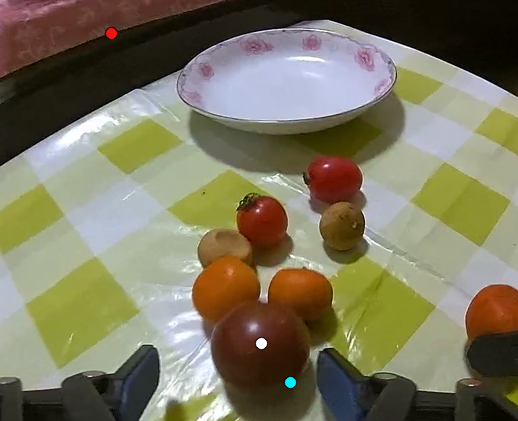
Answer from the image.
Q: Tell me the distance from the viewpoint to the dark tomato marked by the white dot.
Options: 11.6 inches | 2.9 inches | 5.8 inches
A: 5.8 inches
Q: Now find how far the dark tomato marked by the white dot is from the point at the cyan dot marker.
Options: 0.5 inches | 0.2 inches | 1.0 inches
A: 1.0 inches
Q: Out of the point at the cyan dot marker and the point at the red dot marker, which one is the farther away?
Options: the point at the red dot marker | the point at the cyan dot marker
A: the point at the red dot marker
